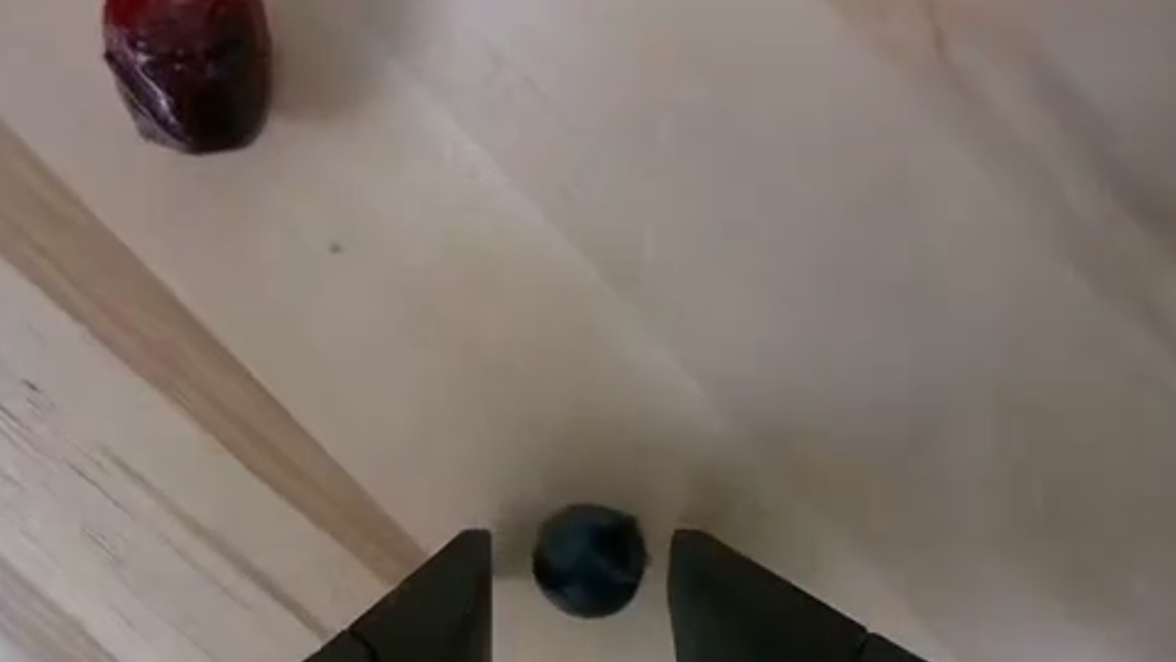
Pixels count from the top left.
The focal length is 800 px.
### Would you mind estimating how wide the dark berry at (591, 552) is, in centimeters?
1.6 centimeters

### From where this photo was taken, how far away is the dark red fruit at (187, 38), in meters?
0.088 meters

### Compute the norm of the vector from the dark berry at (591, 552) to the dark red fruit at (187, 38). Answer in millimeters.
78 millimeters

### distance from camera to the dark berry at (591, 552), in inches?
4.2 inches

